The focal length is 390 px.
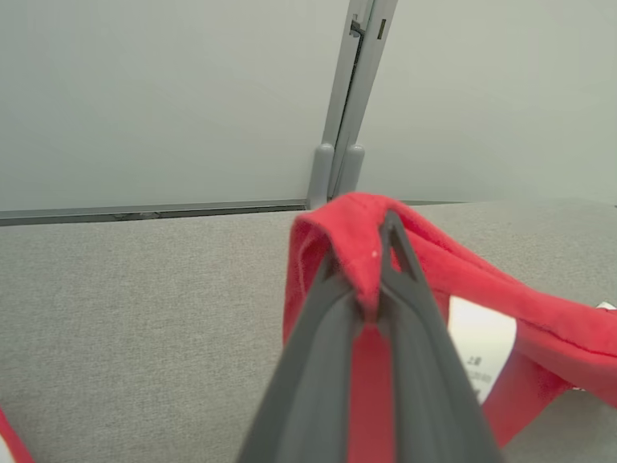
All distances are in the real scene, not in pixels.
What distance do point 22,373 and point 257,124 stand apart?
1.714 feet

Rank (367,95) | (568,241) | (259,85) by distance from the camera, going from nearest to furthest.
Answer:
(568,241) < (259,85) < (367,95)

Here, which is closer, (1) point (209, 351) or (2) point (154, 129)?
(1) point (209, 351)

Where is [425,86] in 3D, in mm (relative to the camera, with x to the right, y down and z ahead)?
(227, -283, 723)

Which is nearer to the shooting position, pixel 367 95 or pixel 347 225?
pixel 347 225

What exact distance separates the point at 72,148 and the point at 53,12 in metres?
0.233

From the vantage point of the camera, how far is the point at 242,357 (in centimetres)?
34.8

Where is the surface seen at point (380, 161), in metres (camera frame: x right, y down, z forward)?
(0.163, -0.157, 0.860)

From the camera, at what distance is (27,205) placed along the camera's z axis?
0.775 meters

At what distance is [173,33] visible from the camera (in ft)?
1.912

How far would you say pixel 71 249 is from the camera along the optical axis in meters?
0.412

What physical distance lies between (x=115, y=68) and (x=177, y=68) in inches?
3.47

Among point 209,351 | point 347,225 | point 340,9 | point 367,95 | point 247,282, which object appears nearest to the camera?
point 347,225

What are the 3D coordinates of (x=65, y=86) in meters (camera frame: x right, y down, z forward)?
(-0.368, -0.222, 0.618)

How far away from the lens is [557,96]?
0.782m

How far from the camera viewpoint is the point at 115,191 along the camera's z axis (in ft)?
2.593

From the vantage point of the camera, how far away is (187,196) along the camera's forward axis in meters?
0.832

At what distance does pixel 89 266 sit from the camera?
0.395 meters

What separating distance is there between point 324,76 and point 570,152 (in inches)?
27.06

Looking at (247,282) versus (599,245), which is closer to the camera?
(247,282)

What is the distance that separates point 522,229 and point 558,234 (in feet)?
0.192

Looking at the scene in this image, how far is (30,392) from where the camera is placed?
1.027 ft

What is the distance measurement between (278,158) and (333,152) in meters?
0.113
